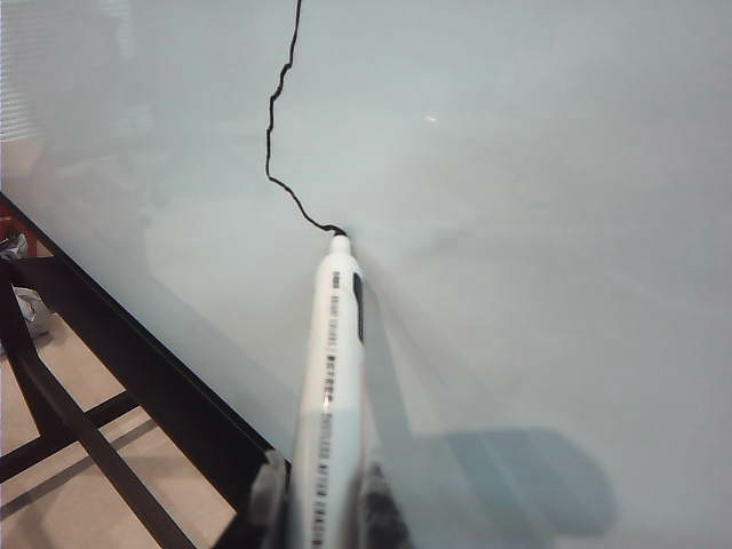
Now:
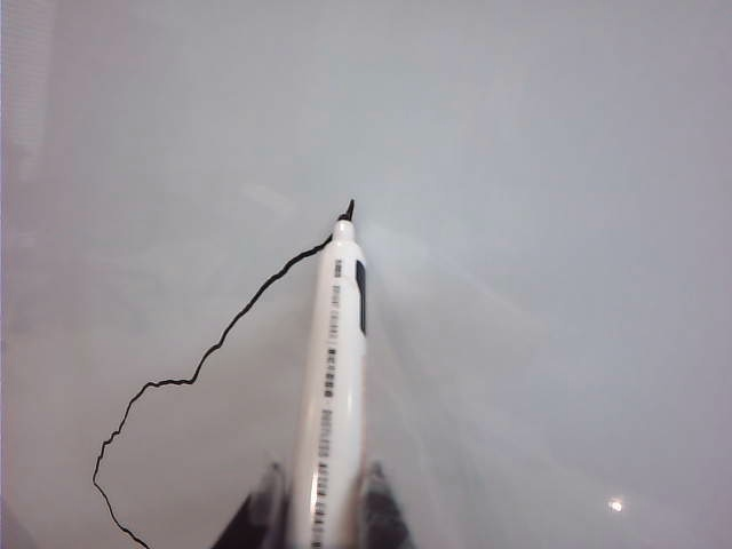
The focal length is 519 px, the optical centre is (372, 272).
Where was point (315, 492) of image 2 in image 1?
moved
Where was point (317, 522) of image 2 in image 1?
moved
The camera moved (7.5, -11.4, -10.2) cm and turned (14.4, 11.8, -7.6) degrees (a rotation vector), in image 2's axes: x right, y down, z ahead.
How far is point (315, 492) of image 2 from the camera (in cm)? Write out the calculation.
In image 1: it moved, so can't triangulate
Estimated depth ≈ 8.6 cm
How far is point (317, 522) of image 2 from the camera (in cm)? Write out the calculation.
In image 1: it moved, so can't triangulate
Estimated depth ≈ 8.1 cm
